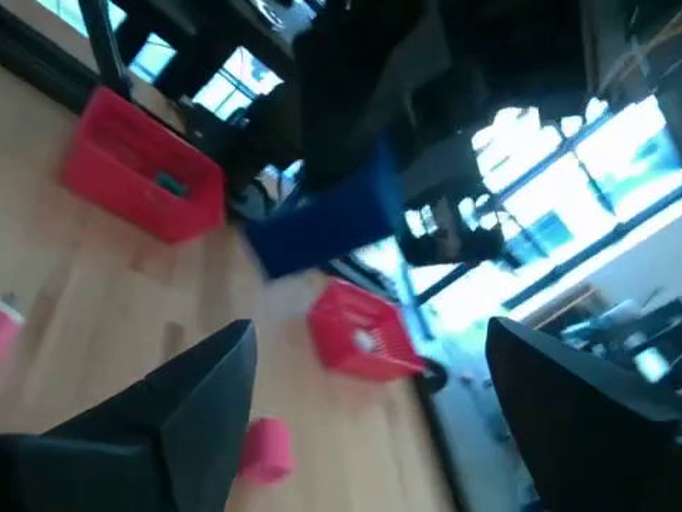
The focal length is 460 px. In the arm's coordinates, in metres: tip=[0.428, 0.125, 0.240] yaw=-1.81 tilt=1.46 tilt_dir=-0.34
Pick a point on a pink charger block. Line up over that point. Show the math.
Pink charger block: pixel (266, 467)
Spot straight below the gripper: below the image
Gap right in the image ≈ 0.120 m
Gap up in the image ≈ 0.145 m
Image right, in the arm's axes = (cos(yaw), sin(yaw)) = (cos(-1.81), sin(-1.81)) = (-0.237, -0.972)
Image up, in the arm's axes = (-sin(yaw), cos(yaw)) = (0.972, -0.237)
Move = gap right * image right + gap up * image up = 0.120 * (-0.237, -0.972) + 0.145 * (0.972, -0.237) = (0.112, -0.151) m
Target = tip + move = (0.428, 0.125) + (0.112, -0.151) = (0.540, -0.026) m
Length of the move = sqrt(0.112^2 + (-0.151)^2) = 0.188 m
Already lined up (within 0.02 m)? 0.188 >= 0.02, so no
